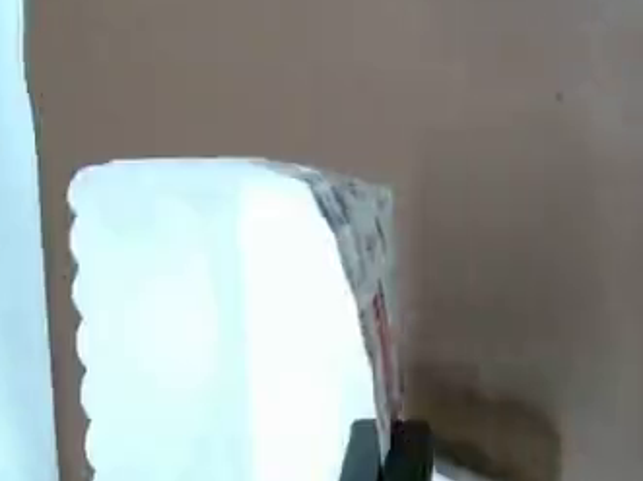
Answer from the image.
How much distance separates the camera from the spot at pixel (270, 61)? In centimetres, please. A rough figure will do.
38 cm
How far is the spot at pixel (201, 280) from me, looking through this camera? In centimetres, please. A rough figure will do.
19 cm
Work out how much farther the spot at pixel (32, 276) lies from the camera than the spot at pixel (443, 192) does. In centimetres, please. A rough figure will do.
15 cm
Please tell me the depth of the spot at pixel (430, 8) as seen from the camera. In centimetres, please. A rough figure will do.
33 cm
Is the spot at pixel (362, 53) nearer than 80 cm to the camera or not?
yes
